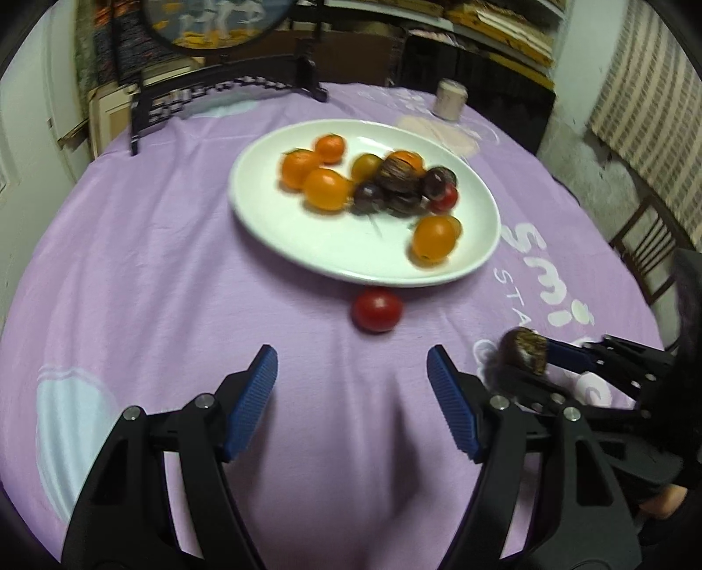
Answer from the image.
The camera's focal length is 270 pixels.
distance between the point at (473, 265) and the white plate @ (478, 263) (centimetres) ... 0.6
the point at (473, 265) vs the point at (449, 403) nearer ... point at (449, 403)
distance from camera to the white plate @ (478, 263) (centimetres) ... 18.3
